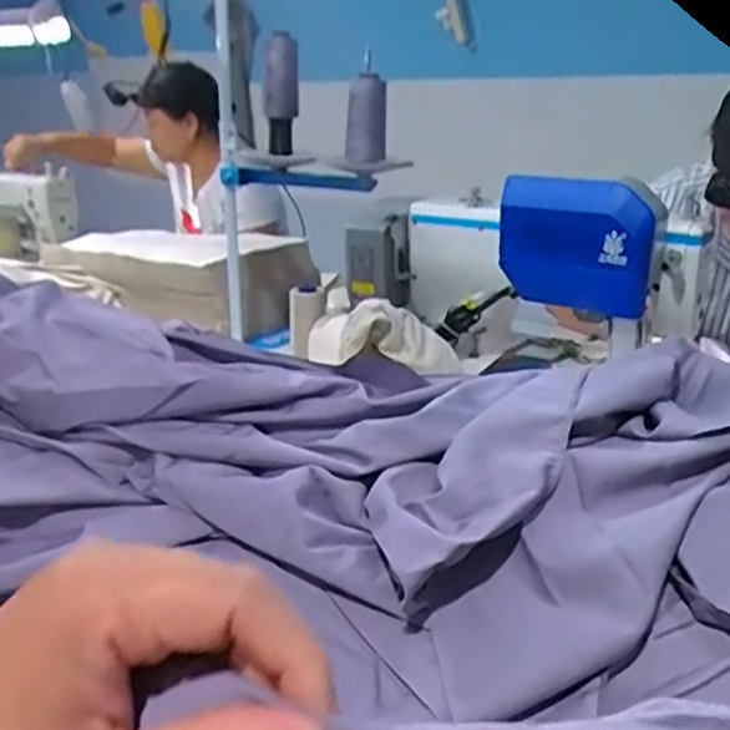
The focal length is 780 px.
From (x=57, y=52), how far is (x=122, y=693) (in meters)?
1.287

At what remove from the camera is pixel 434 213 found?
4.125 feet

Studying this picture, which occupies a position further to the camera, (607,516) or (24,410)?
(24,410)

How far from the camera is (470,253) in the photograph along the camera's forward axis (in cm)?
127.6

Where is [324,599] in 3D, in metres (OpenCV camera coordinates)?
(-0.026, 0.148, 0.491)

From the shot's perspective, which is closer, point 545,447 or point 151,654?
point 151,654

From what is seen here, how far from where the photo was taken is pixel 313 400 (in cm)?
57.0

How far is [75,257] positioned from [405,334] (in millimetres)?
805

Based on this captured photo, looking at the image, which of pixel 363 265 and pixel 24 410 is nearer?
pixel 24 410

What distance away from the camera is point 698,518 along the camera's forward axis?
456 millimetres

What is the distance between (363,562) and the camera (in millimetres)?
474

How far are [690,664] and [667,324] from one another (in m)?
0.677

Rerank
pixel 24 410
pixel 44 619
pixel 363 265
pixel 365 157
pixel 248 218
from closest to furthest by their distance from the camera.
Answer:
1. pixel 44 619
2. pixel 24 410
3. pixel 365 157
4. pixel 363 265
5. pixel 248 218

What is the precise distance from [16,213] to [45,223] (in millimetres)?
126

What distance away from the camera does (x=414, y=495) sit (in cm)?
49.8

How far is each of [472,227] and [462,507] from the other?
0.853 metres

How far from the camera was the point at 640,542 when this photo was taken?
454mm

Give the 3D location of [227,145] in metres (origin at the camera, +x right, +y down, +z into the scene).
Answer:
(-0.209, -0.333, 1.179)

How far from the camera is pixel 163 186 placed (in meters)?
2.460

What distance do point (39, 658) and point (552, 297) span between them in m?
0.930

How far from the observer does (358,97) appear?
38.99 inches

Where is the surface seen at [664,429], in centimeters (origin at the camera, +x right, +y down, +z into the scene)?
(19.2, 4.1, 49.9)

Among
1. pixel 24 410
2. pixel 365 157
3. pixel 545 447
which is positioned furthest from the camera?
pixel 365 157
